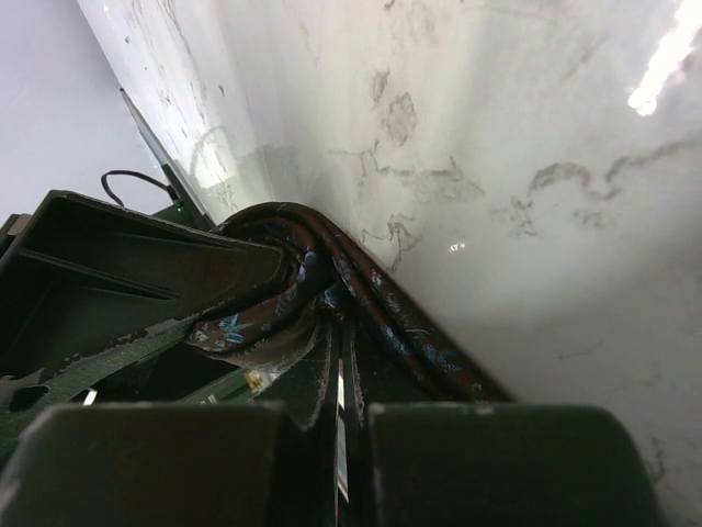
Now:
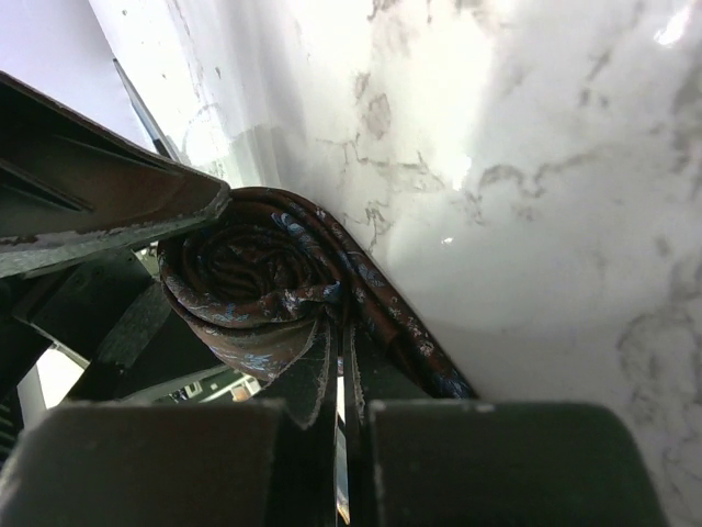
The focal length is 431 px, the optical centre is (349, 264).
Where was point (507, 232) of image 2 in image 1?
[567, 242]
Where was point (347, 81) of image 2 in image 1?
[362, 83]
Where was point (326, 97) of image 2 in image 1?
[339, 103]
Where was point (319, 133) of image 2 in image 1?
[332, 144]
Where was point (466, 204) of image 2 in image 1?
[512, 212]
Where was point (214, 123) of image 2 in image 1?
[220, 143]
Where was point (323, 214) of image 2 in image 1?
[339, 231]
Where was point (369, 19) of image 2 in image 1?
[386, 8]
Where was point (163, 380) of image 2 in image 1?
hidden
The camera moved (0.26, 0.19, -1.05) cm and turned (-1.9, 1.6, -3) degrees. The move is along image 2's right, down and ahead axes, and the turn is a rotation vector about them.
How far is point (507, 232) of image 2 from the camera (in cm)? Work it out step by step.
Match in image 1: (567, 242)
Lens distortion: small
Without the rotation = (567, 242) rotated by (1.9, -1.6, 3) degrees = (554, 239)
Disparity in x = 554 − 507 = 47 px
Pixels from centre = 554 − 349 = 205 px
Depth = (focal length × move right − pixels from centre × move ahead) / disparity = (431 × 0.26 − 205 × (-1.05)) / 47 = (112.06 − (-215.25)) / 47 = 327.31 / 47 = 7.0 cm
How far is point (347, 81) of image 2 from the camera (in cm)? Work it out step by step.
Match in image 1: (362, 83)
Lens distortion: small
Without the rotation = (362, 83) rotated by (1.9, -1.6, 3) degrees = (360, 67)
Disparity in y = 67 − 81 = -14 px
Pixels from centre = 67 − 264 = -197 px
Depth = (focal length × move down − pixels from centre × move ahead) / disparity = (431 × 0.19 − (-197) × (-1.05)) / (-14) = (81.89 − 206.85) / (-14) = -124.96 / (-14) = 8.9 cm
